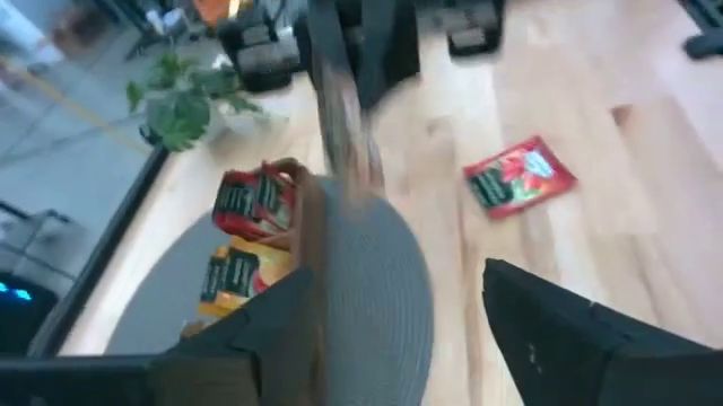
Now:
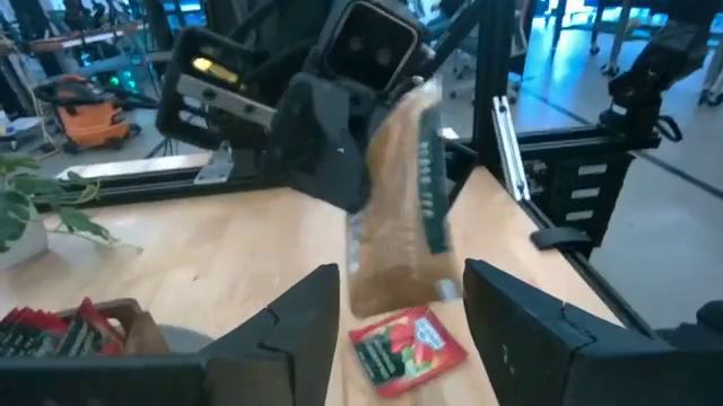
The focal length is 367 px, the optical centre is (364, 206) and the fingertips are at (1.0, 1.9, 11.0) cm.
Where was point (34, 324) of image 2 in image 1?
[240, 180]
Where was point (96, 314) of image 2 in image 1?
[272, 170]
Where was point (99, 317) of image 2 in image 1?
[275, 172]
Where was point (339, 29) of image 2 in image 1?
out of view
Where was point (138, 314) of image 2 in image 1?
[298, 168]
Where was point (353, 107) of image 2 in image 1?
out of view
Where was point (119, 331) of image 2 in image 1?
[289, 180]
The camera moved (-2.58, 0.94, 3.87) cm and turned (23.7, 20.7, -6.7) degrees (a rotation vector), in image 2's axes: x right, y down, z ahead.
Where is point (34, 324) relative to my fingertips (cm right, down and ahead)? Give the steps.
Same point in image 1: (240, 180)
Lens distortion: small
Without the rotation = (240, 180) rotated by (-23.7, -20.7, 6.7) degrees = (43, 322)
Parallax in x = 43 − 34 = 9 px, too small to triangulate
Estimated depth ≈ 23.6 cm
Right of the camera ≈ -21.5 cm
Down from the camera ≈ 7.7 cm
Offset = (right, down, depth) − fingertips = (-21.5, 7.7, 23.6) − (1.0, 1.9, 11.0) = (-22.5, 5.8, 12.6) cm
Between the fingers? no
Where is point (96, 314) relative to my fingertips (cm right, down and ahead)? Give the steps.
Same point in image 1: (272, 170)
Lens distortion: small
Without the rotation = (272, 170) rotated by (-23.7, -20.7, 6.7) degrees = (95, 313)
Parallax in x = 95 − 96 = -1 px, too small to triangulate
Estimated depth ≈ 26.2 cm
Right of the camera ≈ -19.4 cm
Down from the camera ≈ 7.8 cm
Offset = (right, down, depth) − fingertips = (-19.4, 7.8, 26.2) − (1.0, 1.9, 11.0) = (-20.4, 5.9, 15.2) cm
Between the fingers? no
